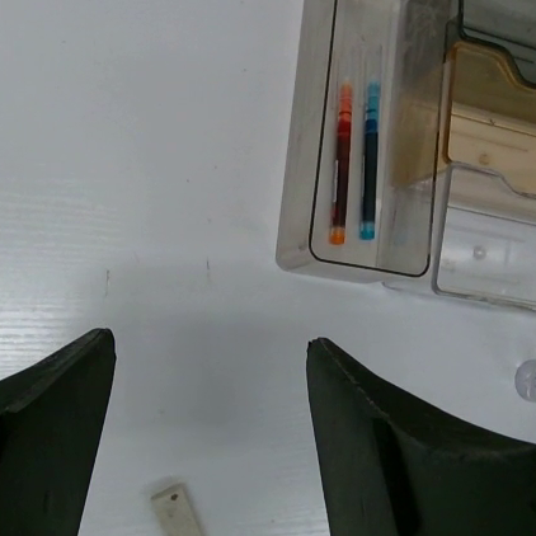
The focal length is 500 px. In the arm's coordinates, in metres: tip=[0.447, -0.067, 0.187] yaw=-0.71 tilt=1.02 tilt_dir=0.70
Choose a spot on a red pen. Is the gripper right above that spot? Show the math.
Red pen: at (347, 94)
Spot straight below the gripper: (151, 347)
Gap right in the image ≈ 0.131 m
Gap up in the image ≈ 0.177 m
Image right, in the arm's axes = (cos(yaw), sin(yaw)) = (cos(-0.71), sin(-0.71)) = (0.758, -0.652)
Image up, in the arm's axes = (-sin(yaw), cos(yaw)) = (0.652, 0.758)
Move = gap right * image right + gap up * image up = 0.131 * (0.758, -0.652) + 0.177 * (0.652, 0.758) = (0.215, 0.049) m
Target = tip + move = (0.447, -0.067) + (0.215, 0.049) = (0.662, -0.018) m
Distance to move = sqrt(0.215^2 + 0.049^2) = 0.221 m
Lined up (within 0.02 m)? 0.221 >= 0.02, so no
